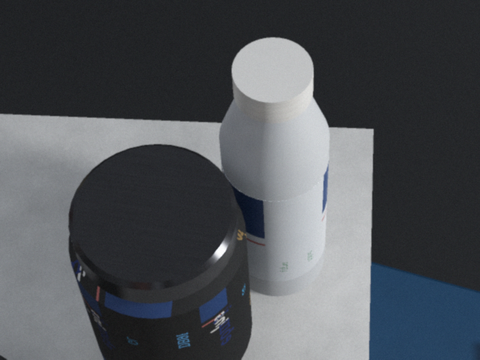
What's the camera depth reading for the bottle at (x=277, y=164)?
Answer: It's about 457 millimeters away.
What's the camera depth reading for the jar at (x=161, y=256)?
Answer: It's about 440 millimeters away.
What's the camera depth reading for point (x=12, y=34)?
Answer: It's about 1070 millimeters away.
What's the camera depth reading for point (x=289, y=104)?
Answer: It's about 433 millimeters away.
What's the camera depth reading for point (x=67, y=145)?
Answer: It's about 595 millimeters away.
